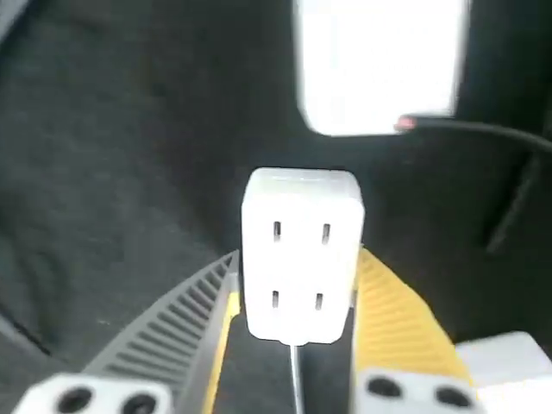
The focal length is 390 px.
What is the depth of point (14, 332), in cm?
12.5
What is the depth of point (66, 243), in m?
0.121
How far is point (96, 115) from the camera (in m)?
0.103
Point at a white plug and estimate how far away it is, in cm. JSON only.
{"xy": [302, 215], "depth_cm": 9.6}
